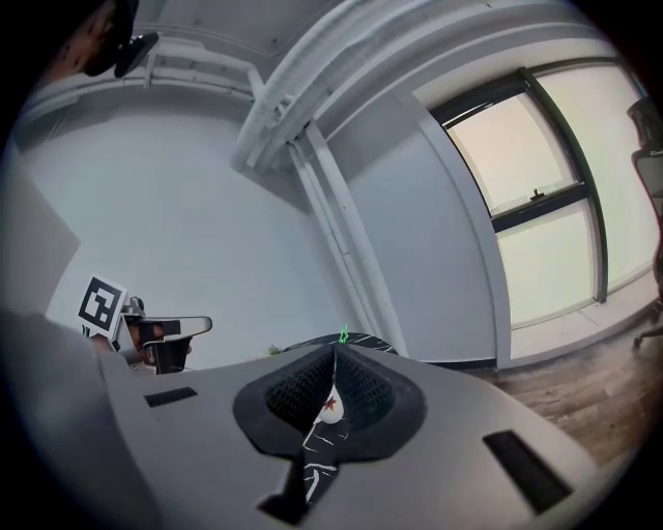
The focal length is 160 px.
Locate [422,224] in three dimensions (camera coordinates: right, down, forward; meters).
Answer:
(0.529, -0.246, 0.837)

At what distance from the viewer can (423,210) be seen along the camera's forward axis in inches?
32.00

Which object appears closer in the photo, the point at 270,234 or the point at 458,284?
the point at 458,284

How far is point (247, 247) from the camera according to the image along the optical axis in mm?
926

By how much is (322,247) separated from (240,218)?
0.687m

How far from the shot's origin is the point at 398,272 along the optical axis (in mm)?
1012

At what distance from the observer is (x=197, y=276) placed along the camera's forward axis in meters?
0.683

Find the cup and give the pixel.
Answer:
[329, 405]

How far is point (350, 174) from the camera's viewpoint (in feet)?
3.346

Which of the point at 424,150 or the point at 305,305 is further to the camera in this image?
the point at 305,305

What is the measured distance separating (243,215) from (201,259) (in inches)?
16.03

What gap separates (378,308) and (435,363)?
73.3cm

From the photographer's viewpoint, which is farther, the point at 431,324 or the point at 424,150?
the point at 431,324

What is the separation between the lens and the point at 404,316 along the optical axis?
1.063 meters

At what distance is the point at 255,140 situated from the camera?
32.84 inches

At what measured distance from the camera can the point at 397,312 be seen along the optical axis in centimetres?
109.0

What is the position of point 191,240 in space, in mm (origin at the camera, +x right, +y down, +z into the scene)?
(-789, -140, 695)

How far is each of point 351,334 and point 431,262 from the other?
0.636 m
